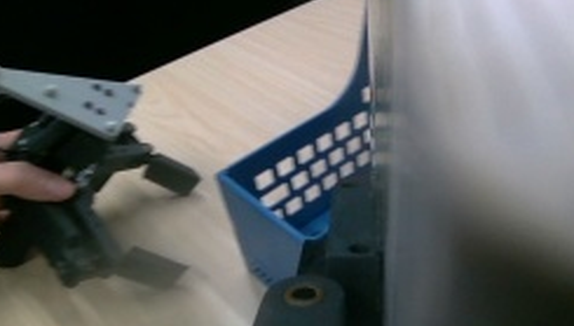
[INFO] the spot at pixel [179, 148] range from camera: 51 cm
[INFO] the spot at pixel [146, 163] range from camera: 42 cm
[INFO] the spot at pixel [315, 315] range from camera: 7 cm
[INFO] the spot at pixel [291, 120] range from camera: 52 cm
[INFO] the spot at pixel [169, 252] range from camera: 40 cm
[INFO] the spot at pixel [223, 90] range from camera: 58 cm
